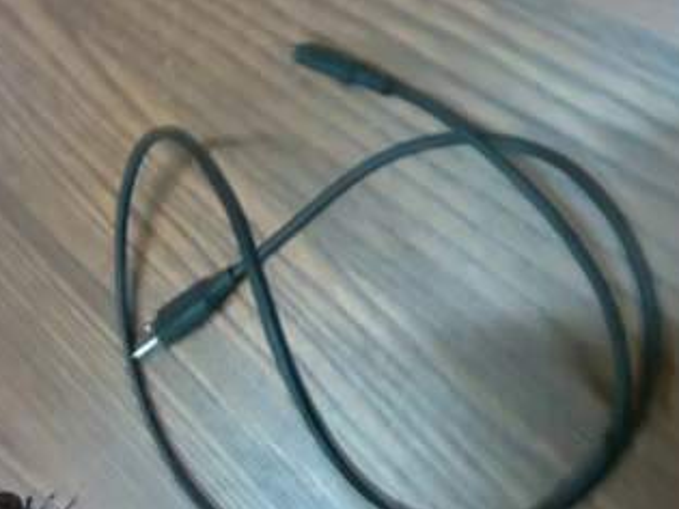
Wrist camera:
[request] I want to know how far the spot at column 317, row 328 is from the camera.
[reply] The spot at column 317, row 328 sits about 9.4 inches away.
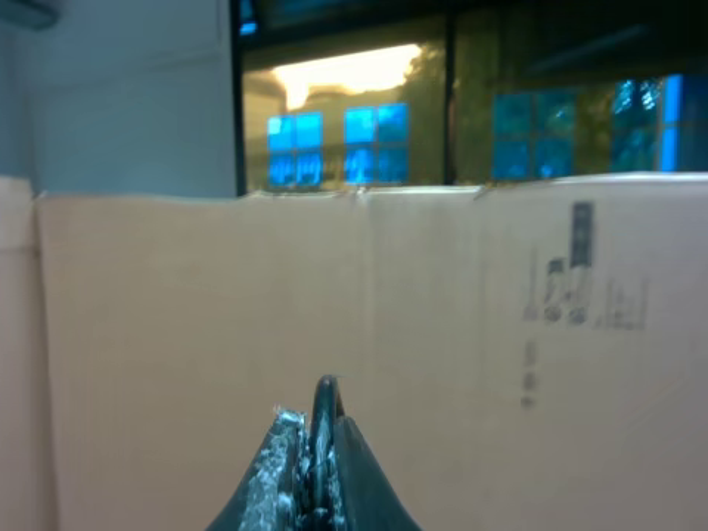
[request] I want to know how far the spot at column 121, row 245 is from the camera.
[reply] The spot at column 121, row 245 sits about 31.2 inches away.
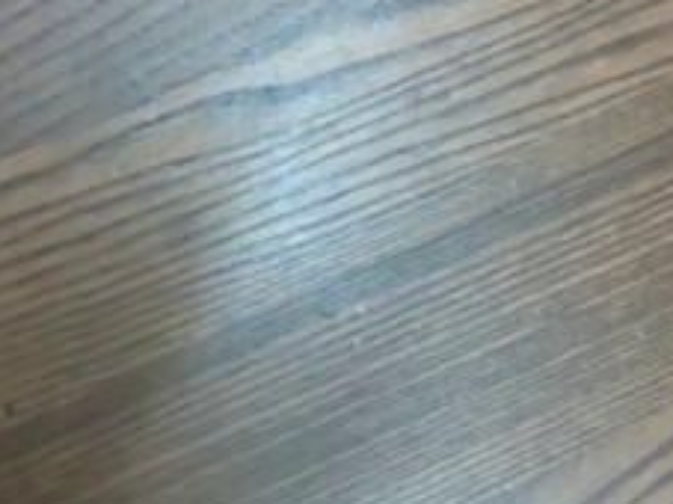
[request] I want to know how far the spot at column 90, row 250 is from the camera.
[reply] The spot at column 90, row 250 sits about 11.8 inches away.
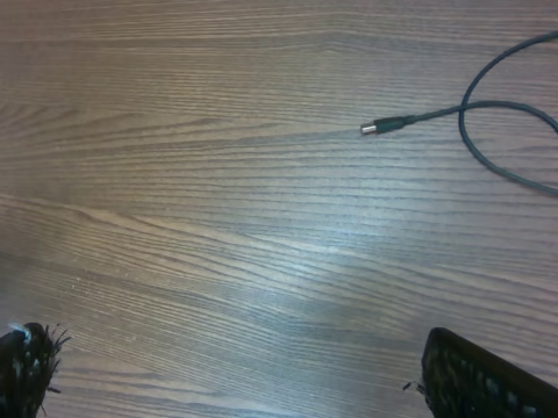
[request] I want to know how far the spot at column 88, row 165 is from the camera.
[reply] The spot at column 88, row 165 sits about 17.1 inches away.
